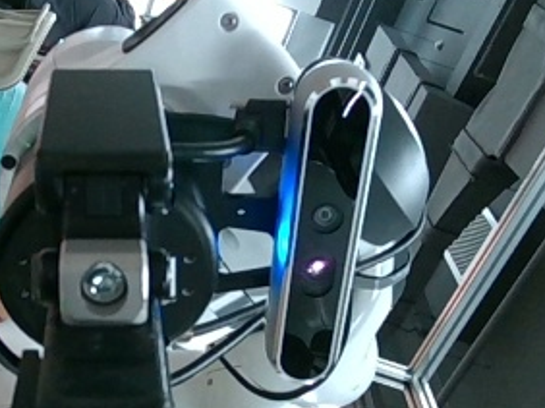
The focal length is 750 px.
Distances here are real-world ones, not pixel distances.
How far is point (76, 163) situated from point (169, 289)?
0.035m

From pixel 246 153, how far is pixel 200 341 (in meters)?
0.268

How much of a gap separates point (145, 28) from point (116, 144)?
19.1 cm

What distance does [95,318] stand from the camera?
142 millimetres

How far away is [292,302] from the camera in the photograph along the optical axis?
243 mm

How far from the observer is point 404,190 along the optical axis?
13.26 inches

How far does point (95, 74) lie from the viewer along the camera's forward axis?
0.663ft

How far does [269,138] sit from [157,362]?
0.119 metres

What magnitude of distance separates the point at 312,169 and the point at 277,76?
11.2 cm

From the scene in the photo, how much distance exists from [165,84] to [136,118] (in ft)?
0.491

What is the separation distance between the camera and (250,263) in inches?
11.19

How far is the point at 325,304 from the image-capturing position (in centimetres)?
24.4

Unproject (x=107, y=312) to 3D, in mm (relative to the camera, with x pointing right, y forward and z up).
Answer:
(-32, 143, -21)

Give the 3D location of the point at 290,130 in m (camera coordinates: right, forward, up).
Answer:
(0.004, 0.231, 0.021)

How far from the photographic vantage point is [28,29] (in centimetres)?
204.7

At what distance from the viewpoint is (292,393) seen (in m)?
0.441

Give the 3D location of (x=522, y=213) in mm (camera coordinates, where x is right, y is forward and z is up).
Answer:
(455, 1492, -24)

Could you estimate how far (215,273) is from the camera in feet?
0.752
